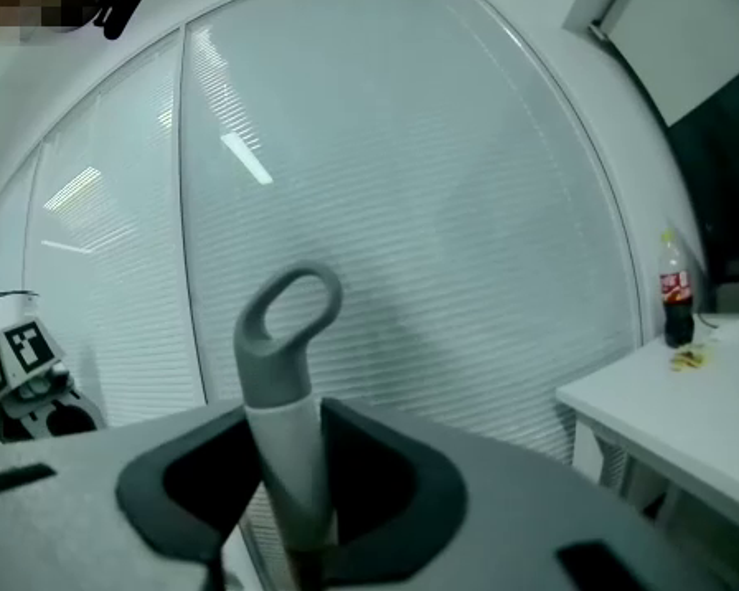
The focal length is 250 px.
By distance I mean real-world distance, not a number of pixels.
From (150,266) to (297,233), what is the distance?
0.440 metres

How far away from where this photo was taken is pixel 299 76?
20.97 inches

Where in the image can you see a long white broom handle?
[297, 477]

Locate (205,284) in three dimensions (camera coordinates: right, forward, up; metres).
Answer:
(-0.399, 0.523, 0.023)

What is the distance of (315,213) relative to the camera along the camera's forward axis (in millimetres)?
532

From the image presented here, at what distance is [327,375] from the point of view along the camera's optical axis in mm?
528

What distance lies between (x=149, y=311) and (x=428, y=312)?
0.716 meters

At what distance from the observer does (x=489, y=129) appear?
53.8 cm

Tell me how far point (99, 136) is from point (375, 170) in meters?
1.128

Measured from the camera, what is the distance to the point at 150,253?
512 mm

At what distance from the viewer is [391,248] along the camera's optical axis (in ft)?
1.752

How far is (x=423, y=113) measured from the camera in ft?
1.759

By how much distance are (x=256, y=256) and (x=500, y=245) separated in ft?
1.804

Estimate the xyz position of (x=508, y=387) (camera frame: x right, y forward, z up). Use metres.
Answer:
(0.315, 0.534, -0.201)

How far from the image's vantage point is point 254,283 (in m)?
0.527
